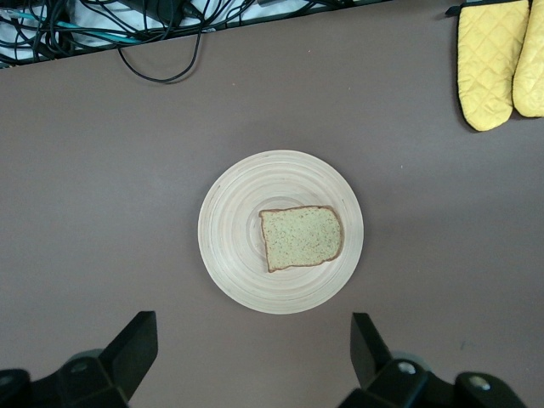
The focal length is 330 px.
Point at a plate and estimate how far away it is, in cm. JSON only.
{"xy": [276, 178], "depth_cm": 61.4}
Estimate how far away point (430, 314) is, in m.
0.649
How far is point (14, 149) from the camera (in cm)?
62.6
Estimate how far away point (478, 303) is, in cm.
64.8
